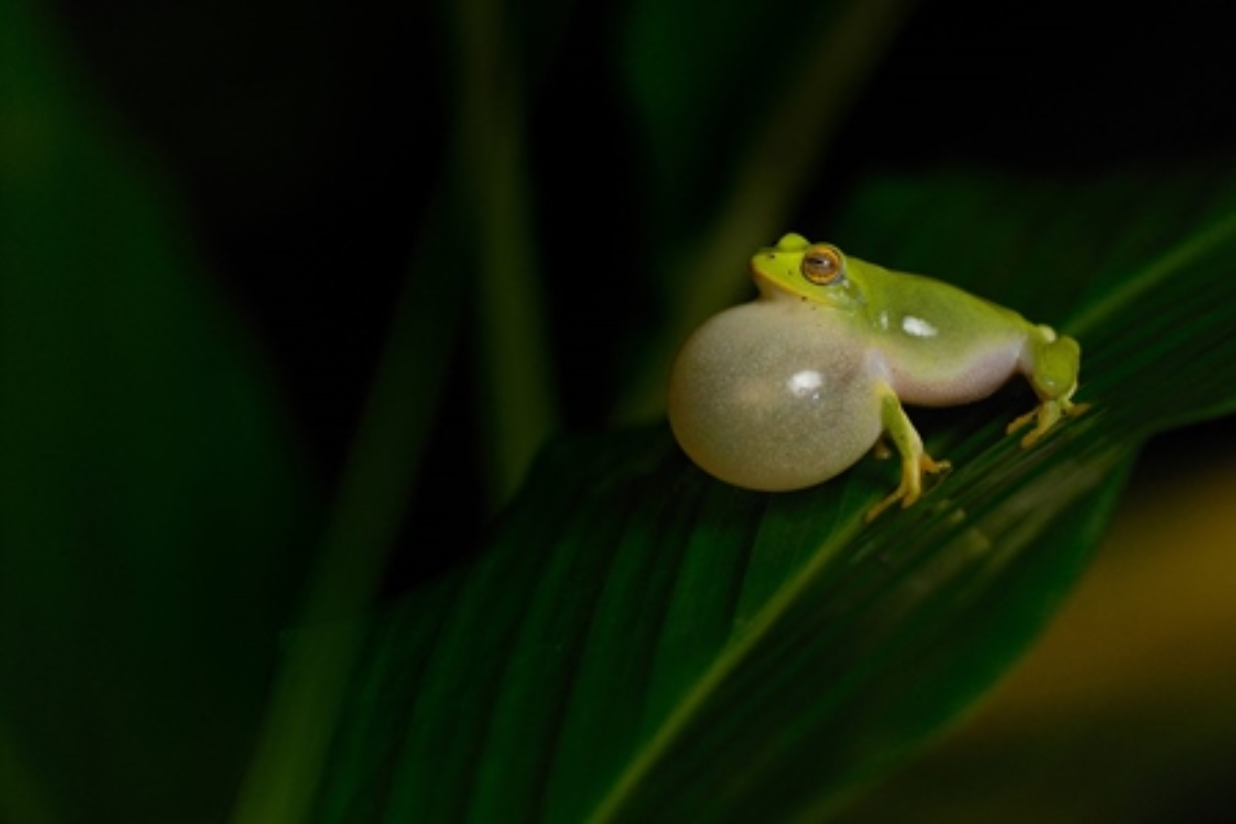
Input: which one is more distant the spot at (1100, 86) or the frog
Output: The spot at (1100, 86) is further away.
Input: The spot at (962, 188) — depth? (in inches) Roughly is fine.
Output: Its depth is about 10 inches.
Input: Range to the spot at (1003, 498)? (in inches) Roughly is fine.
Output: Roughly 7 inches.
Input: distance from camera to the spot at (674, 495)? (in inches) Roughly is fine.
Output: That's 8 inches.
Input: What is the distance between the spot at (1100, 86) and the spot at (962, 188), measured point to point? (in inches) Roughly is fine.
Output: 1 inch
